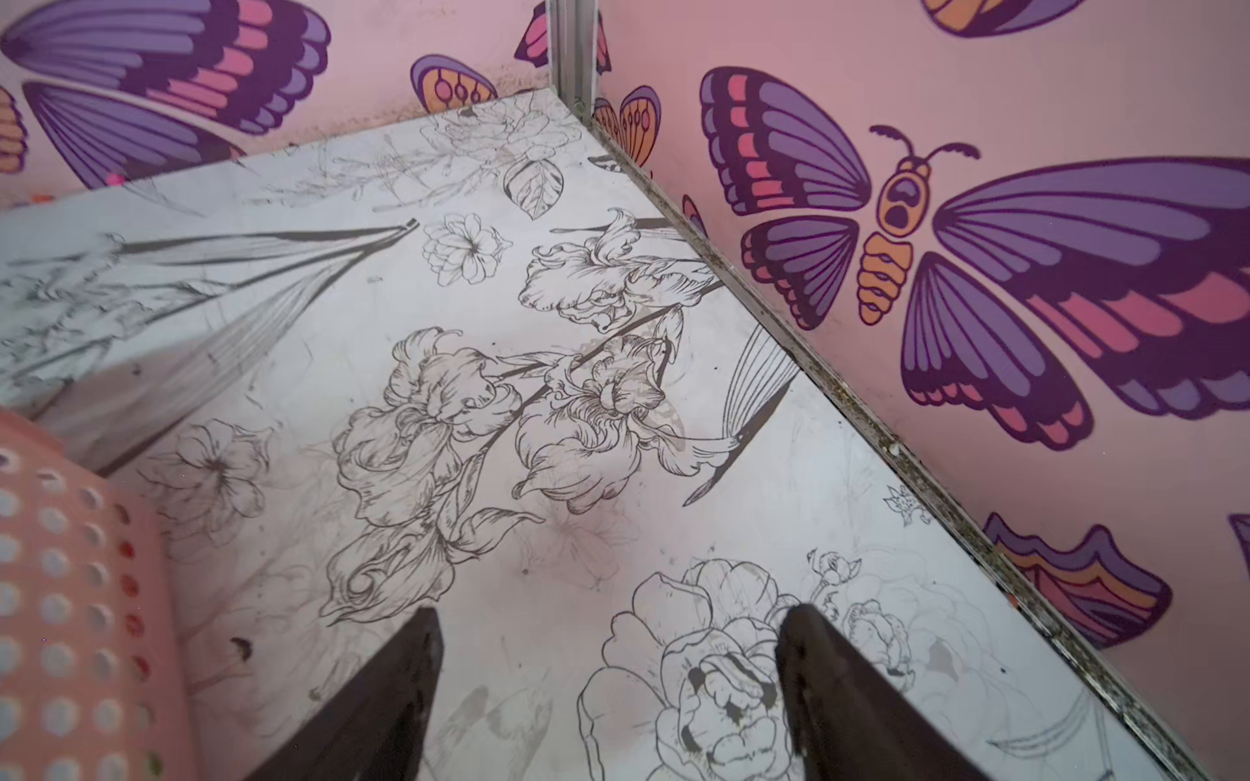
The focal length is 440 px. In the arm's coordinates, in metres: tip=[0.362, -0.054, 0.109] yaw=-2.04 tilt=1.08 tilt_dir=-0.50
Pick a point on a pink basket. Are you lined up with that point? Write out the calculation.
Pink basket: at (93, 692)
Where the gripper would land, going straight down: (601, 672)
Gap right in the picture: about -0.145 m
Gap up in the picture: about -0.010 m
Picture right, in the arm's axes = (cos(yaw), sin(yaw)) = (cos(-2.04), sin(-2.04)) = (-0.452, -0.892)
Picture up, in the arm's axes = (-sin(yaw), cos(yaw)) = (0.892, -0.452)
Move = gap right * picture right + gap up * picture up = -0.145 * (-0.452, -0.892) + (-0.010) * (0.892, -0.452) = (0.057, 0.134) m
New position = tip + move = (0.362, -0.054) + (0.057, 0.134) = (0.419, 0.080) m
Distance to move = sqrt(0.057^2 + 0.134^2) = 0.146 m
Lined up (within 0.02 m)? 0.146 >= 0.02, so no
